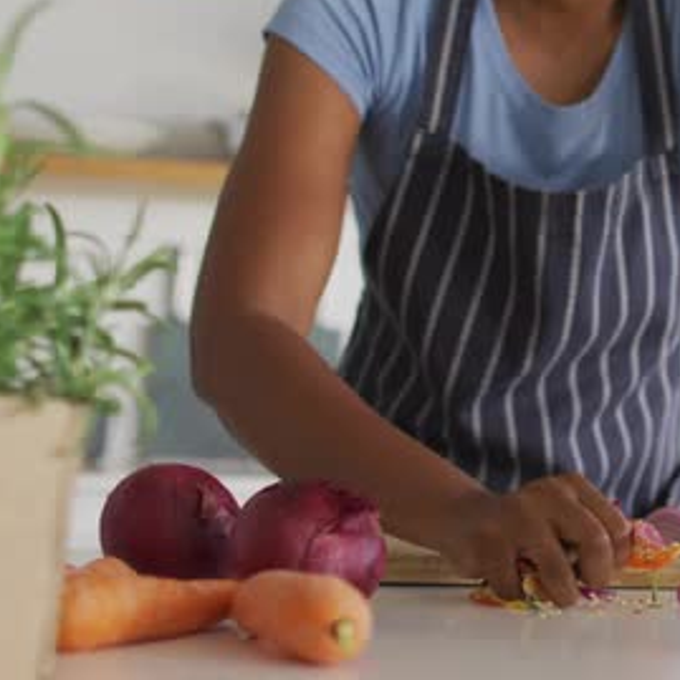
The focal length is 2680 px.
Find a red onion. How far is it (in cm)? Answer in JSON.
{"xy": [309, 534], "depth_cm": 164.6}
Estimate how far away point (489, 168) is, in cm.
249.2
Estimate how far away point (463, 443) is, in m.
2.470
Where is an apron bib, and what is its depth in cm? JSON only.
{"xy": [534, 286], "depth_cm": 250.1}
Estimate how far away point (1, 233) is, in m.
1.283
